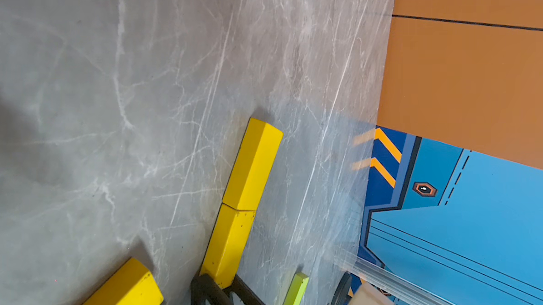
**Question:** Measure the yellow block at 260,144 for me, longest side. Give it in cm. Just the number.
**Answer:** 5.9

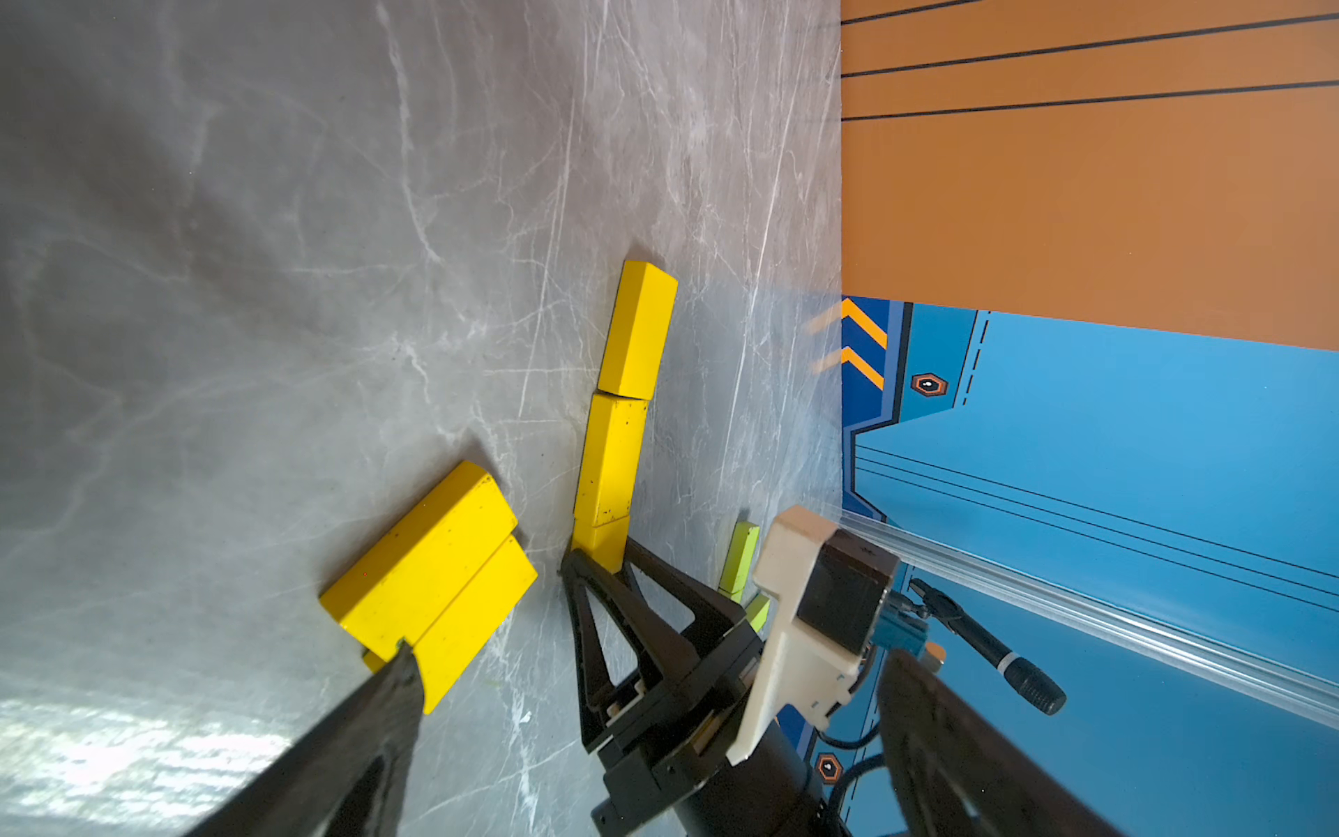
**Question:** Measure the small block at 616,428 for me, longest side. Give it in cm. Just the number.
**Answer:** 6.0

